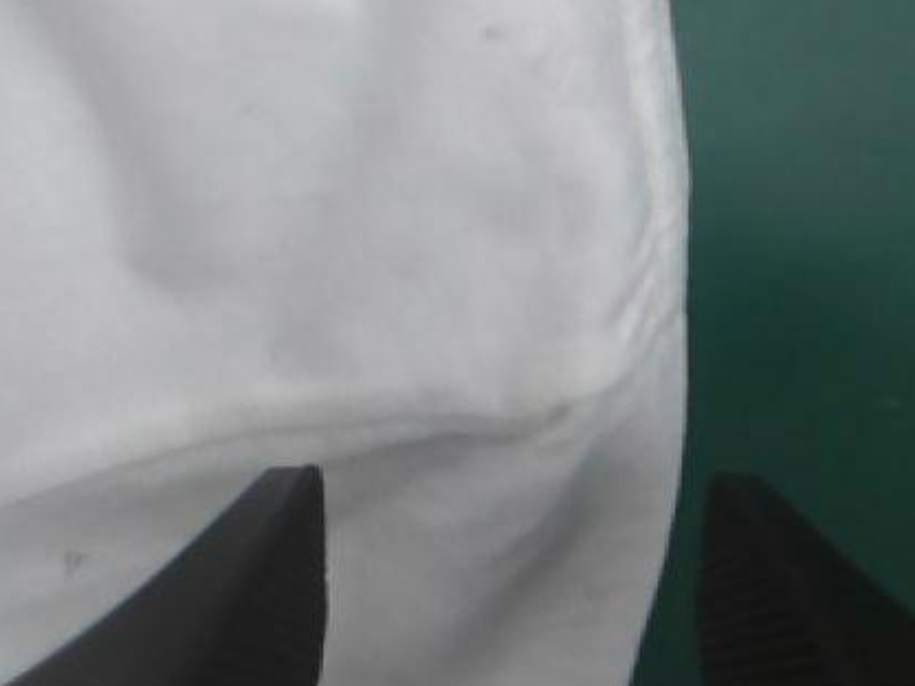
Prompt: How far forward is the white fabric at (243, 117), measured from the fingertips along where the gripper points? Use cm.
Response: 4.0 centimeters.

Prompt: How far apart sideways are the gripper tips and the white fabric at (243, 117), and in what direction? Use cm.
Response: 3.6 centimeters left.

